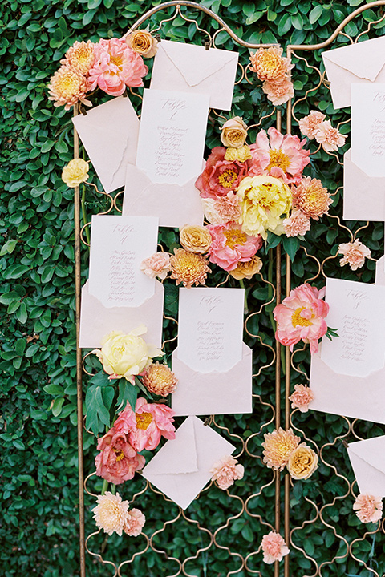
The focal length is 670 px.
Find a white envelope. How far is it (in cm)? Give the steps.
Location: (110, 139)
Edge pixels: (109, 100), (111, 191)
Size in the image = sqrt((111 - 109)^2 + (191 - 100)^2) = 91 px
True size ≈ 18.4 cm
Distance = focal length * true size / size in the image = 670 * 18.4 / 91 = 135.5 cm
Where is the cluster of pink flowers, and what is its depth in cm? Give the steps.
Location: (132, 440)
Edge pixels: (100, 476), (164, 405)
Size in the image = sqrt((164 - 100)^2 + (476 - 405)^2) = 96 px
True size ≈ 19.0 cm
Distance = focal length * true size / size in the image = 670 * 19.0 / 96 = 132.6 cm
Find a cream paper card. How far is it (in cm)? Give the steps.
Location: (172, 135)
Edge pixels: (167, 183), (176, 92)
Size in the image = sqrt((176 - 167)^2 + (183 - 92)^2) = 91 px
True size ≈ 18.5 cm
Distance = focal length * true size / size in the image = 670 * 18.5 / 91 = 136.2 cm
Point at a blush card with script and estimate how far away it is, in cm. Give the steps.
Location: (212, 353)
Edge pixels: (208, 288), (212, 413)
Size in the image = sqrt((212 - 208)^2 + (413 - 288)^2) = 125 px
True size ≈ 25.8 cm
Distance = focal length * true size / size in the image = 670 * 25.8 / 125 = 138.3 cm
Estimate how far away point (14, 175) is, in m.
1.511
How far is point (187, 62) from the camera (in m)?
1.354
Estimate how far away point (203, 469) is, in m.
1.390
